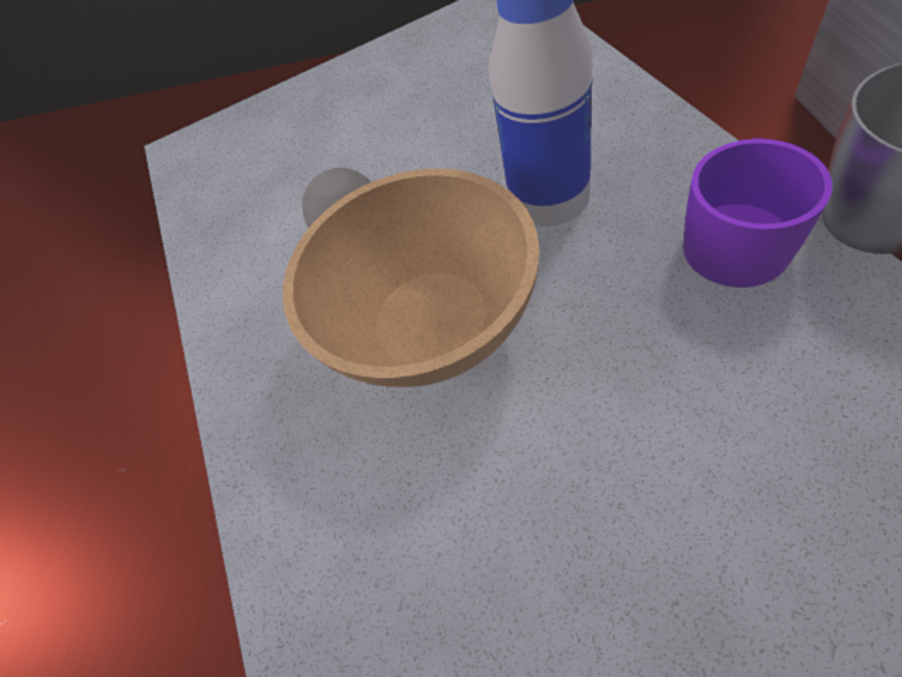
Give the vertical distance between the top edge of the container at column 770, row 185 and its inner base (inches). around 1.4 inches
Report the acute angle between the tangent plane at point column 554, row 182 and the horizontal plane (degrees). around 90°
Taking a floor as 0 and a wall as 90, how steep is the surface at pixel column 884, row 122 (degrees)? around 82°
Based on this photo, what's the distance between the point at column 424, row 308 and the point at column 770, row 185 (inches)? around 6.6 inches
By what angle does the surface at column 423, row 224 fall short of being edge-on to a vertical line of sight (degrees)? around 30°
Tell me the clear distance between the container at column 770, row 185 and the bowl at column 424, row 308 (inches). around 2.7 inches
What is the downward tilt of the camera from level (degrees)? around 56°
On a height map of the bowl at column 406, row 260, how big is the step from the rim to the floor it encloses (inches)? around 1.7 inches
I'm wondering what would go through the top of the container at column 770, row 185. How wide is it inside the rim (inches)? around 1.8 inches
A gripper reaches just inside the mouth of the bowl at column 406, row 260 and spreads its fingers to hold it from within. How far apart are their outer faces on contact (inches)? around 4.0 inches
